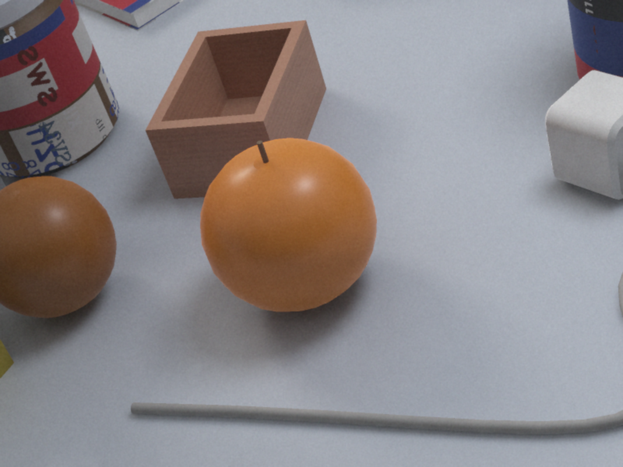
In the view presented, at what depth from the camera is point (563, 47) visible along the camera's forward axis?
643 millimetres

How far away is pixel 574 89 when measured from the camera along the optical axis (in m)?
0.54

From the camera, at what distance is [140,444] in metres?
0.50

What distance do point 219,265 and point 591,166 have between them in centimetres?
17.0

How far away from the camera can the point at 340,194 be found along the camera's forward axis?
0.50 meters

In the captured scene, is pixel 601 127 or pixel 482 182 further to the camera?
pixel 482 182

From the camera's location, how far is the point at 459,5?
2.308 ft

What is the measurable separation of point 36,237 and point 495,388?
21.3cm

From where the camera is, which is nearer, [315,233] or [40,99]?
[315,233]

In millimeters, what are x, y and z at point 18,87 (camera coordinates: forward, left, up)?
(636, 155, 77)

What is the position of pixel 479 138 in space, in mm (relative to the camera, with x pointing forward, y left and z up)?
(600, -84, 47)

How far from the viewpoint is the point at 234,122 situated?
58.5 cm

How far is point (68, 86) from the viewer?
2.136 feet

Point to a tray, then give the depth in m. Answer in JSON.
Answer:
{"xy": [233, 89], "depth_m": 0.678}

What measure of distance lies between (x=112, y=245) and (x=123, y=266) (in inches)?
1.42

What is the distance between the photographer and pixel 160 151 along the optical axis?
60.8cm

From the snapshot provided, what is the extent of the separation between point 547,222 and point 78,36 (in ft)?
0.92

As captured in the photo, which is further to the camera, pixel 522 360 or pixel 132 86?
pixel 132 86
